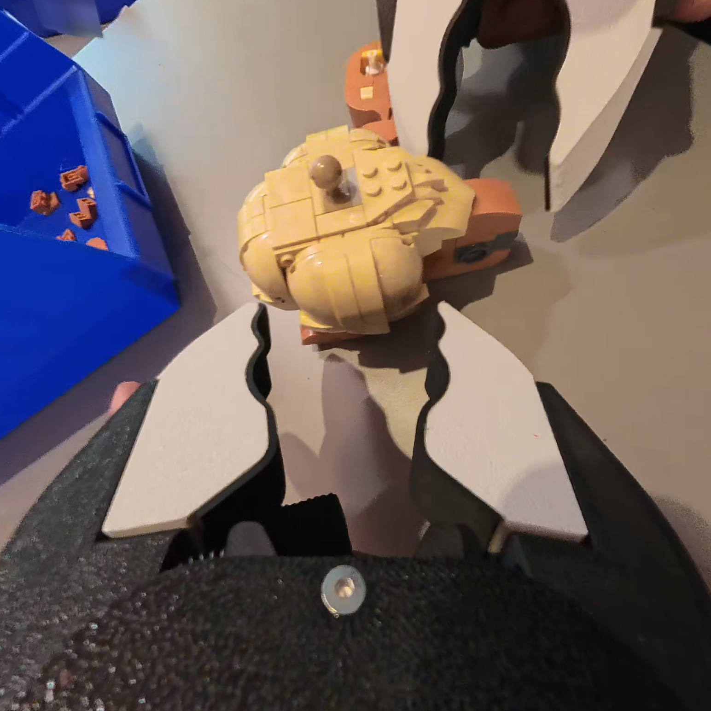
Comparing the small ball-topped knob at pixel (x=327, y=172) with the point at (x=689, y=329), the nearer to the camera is the small ball-topped knob at pixel (x=327, y=172).
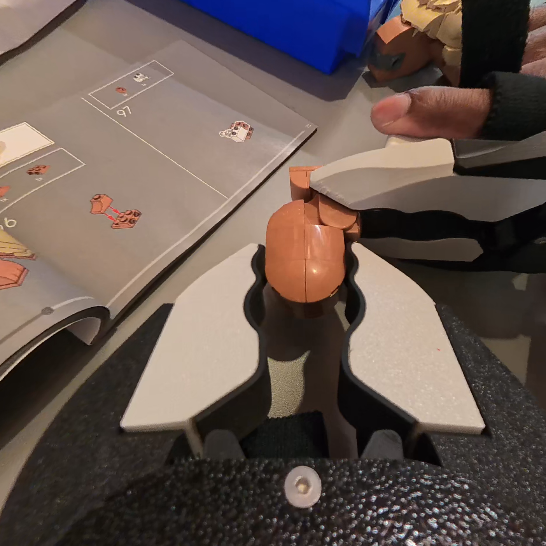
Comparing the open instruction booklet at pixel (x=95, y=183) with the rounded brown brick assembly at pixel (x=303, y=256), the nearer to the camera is the rounded brown brick assembly.
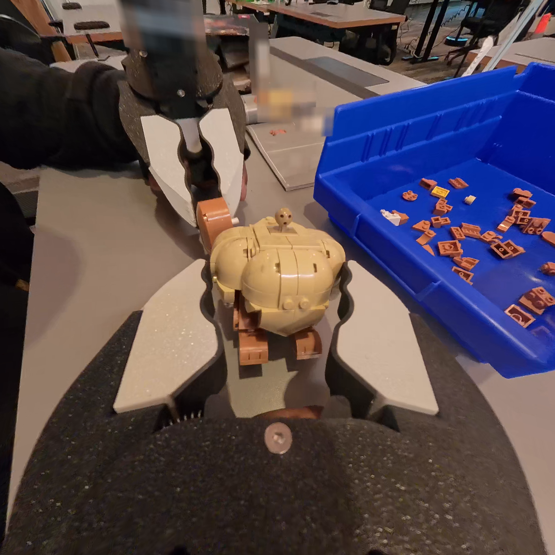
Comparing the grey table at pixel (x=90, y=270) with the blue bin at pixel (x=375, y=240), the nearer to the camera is the blue bin.
